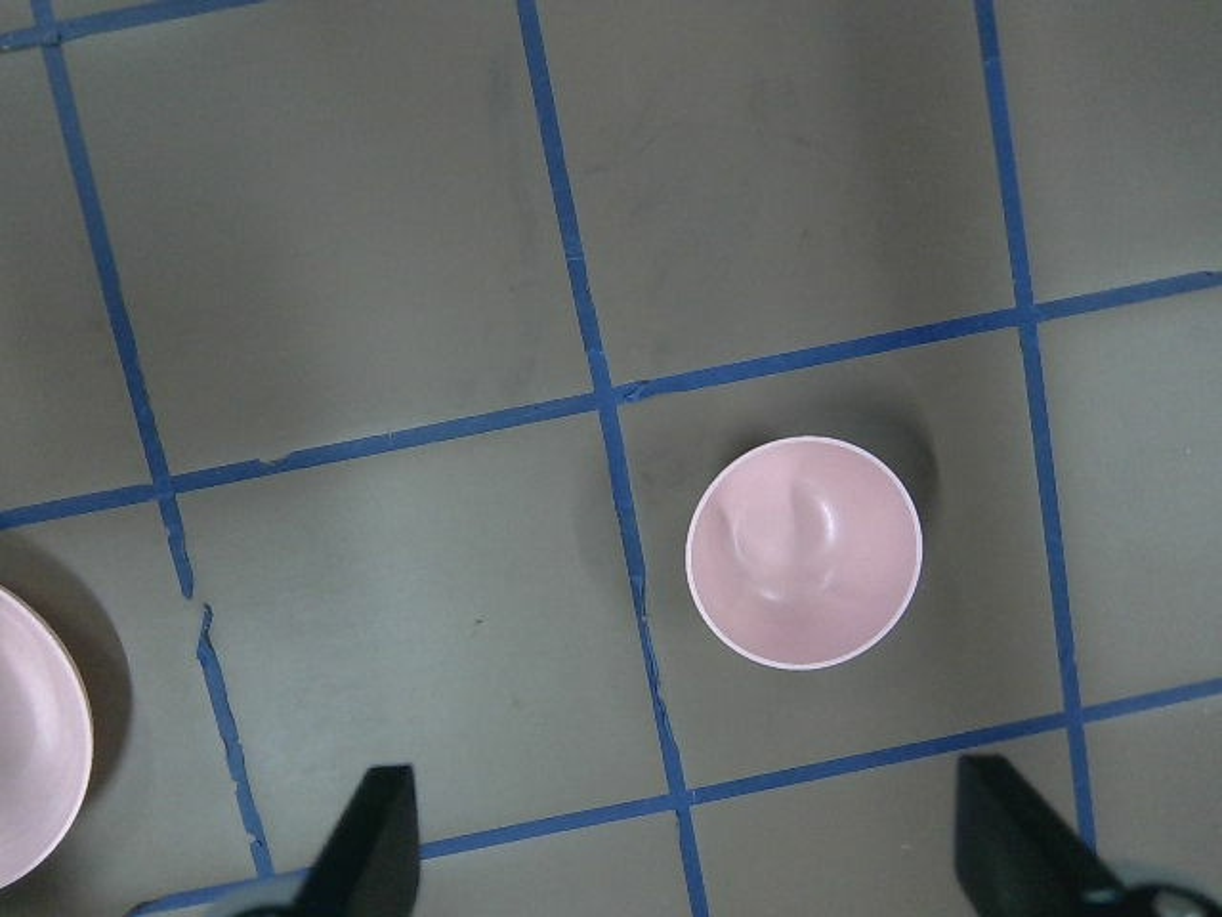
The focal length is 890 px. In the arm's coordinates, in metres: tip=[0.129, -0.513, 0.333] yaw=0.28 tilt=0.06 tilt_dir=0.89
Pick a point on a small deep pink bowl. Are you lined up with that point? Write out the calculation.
Small deep pink bowl: pixel (802, 551)
Going straight down, the gripper lands at: (614, 523)
Gap right in the image ≈ 0.103 m
Gap up in the image ≈ -0.017 m
Image right, in the arm's axes = (cos(yaw), sin(yaw)) = (cos(0.28), sin(0.28)) = (0.961, 0.276)
Image up, in the arm's axes = (-sin(yaw), cos(yaw)) = (-0.276, 0.961)
Move = gap right × image right + gap up × image up = 0.103 × (0.961, 0.276) + (-0.017) × (-0.276, 0.961) = (0.104, 0.012) m
New position = tip + move = (0.129, -0.513) + (0.104, 0.012) = (0.233, -0.501) m
Length of the move = √(0.104² + 0.012²) = 0.105 m
Lined up (within 0.02 m)? 0.105 ≥ 0.02, so no
